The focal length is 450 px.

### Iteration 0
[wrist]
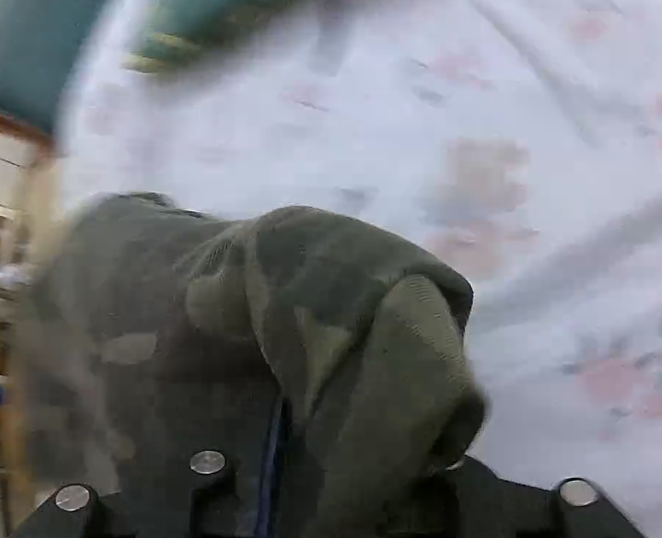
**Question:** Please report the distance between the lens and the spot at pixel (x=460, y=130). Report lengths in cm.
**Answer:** 19.7

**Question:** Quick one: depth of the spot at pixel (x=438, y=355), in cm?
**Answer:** 7.3

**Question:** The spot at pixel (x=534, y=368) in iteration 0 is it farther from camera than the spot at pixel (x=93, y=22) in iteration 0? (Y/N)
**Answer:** N

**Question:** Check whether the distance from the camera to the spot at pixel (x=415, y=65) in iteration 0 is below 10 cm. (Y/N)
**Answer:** N


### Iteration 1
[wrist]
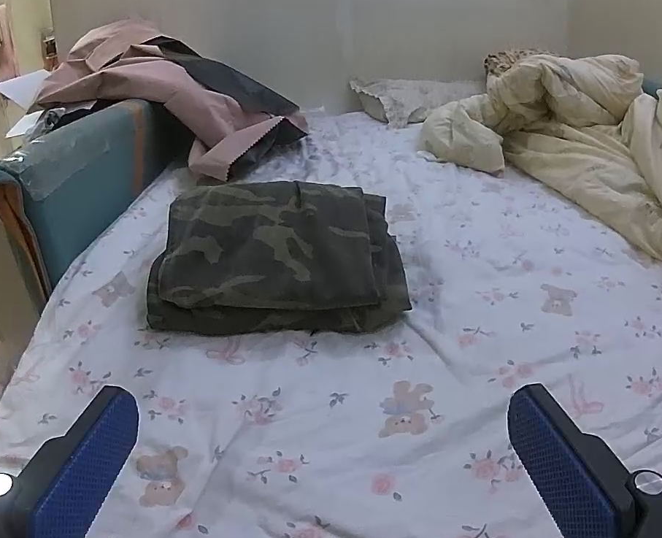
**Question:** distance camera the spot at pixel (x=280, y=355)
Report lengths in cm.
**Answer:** 49.0

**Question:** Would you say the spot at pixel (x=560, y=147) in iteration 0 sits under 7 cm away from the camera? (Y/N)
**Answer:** N

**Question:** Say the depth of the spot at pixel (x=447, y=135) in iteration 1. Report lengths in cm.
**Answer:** 100.8

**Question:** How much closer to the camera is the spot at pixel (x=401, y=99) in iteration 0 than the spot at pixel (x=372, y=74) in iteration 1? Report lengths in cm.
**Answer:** 135.0

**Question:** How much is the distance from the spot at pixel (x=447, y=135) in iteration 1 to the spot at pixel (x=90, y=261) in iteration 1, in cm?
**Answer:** 81.1

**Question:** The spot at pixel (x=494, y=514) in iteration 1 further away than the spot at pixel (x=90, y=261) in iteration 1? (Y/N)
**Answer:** N

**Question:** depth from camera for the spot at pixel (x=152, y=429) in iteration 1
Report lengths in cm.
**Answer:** 38.6

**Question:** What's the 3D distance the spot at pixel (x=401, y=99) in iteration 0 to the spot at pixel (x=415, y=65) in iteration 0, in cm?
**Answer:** 2.2

